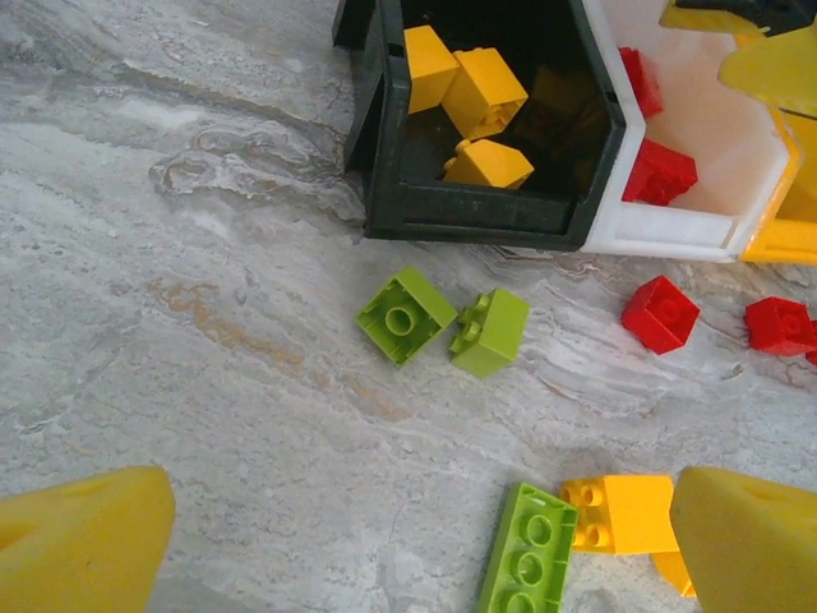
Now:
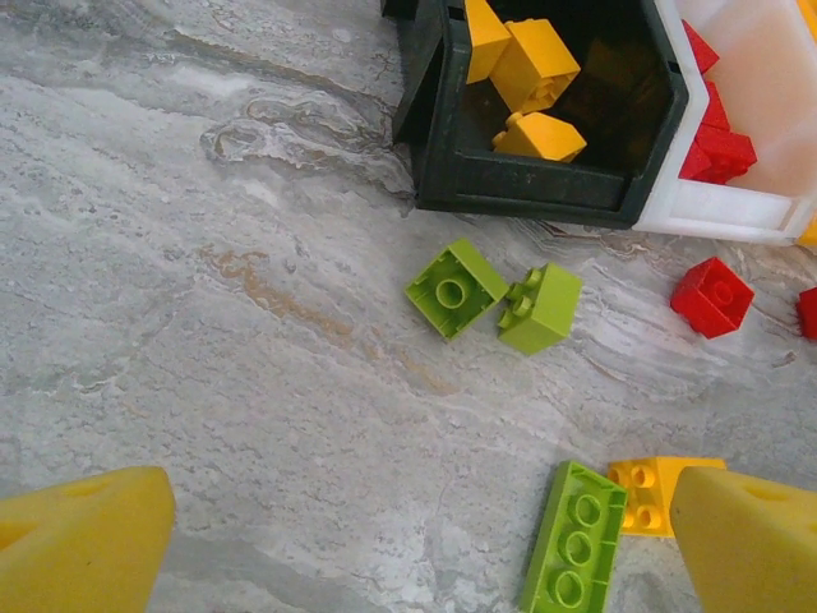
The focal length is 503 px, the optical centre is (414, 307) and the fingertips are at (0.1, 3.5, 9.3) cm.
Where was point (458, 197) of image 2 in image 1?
[406, 225]
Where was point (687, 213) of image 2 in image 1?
[632, 235]
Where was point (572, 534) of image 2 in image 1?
[524, 554]
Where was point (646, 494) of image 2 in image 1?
[595, 513]
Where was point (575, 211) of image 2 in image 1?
[522, 236]
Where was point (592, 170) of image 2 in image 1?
[538, 196]
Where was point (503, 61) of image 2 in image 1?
[453, 89]
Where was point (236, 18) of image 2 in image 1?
[187, 50]
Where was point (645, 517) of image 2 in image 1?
[594, 536]
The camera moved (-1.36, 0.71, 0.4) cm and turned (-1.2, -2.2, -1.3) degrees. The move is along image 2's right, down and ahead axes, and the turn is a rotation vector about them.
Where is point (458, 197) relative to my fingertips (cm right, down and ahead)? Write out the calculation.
Match in image 1: (406, 225)
Lens distortion: small
With the camera's turn undone = (406, 225) rotated by (1.2, 2.2, 1.3) degrees = (427, 214)
Shift in x = 427 − 458 = -31 px
Pixels from centre = 427 − 414 = 13 px
Depth = (focal length × move right − pixels from centre × move ahead) ÷ shift = (503 × (-1.36) − 13 × 0.4) ÷ (-31) = (-684.08 − 5.2) ÷ (-31) = -689.28 ÷ (-31) = 22.2 cm
Right of the camera = (x − centre x) × depth ÷ focal length = (458 − 414) × 22.2 ÷ 503 = 1.9 cm
Down from the camera = (y − centre y) × depth ÷ focal length = (197 − 307) × 22.2 ÷ 503 = -4.9 cm
Offset = (right, down, depth) − fingertips = (1.9, -4.9, 22.2) − (0.1, 3.5, 9.3) = (1.8, -8.4, 12.9) cm
Between the fingers? no
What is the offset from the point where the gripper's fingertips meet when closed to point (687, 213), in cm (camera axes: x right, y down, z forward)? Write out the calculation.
Match in image 1: (632, 235)
Lens distortion: small
With the camera's turn undone = (632, 235) rotated by (1.2, 2.2, 1.3) degrees = (658, 228)
Shift in x = 658 − 687 = -29 px
Pixels from centre = 658 − 414 = 244 px
Depth = (focal length × move right − pixels from centre × move ahead) ÷ shift = (503 × (-1.36) − 244 × 0.4) ÷ (-29) = (-684.08 − 97.6) ÷ (-29) = -781.68 ÷ (-29) = 27.0 cm
Right of the camera ≈ 14.8 cm
Down from the camera ≈ -5.1 cm
Offset = (right, down, depth) − fingertips = (14.8, -5.1, 27.0) − (0.1, 3.5, 9.3) = (14.7, -8.6, 17.7) cm
Between the fingers? no
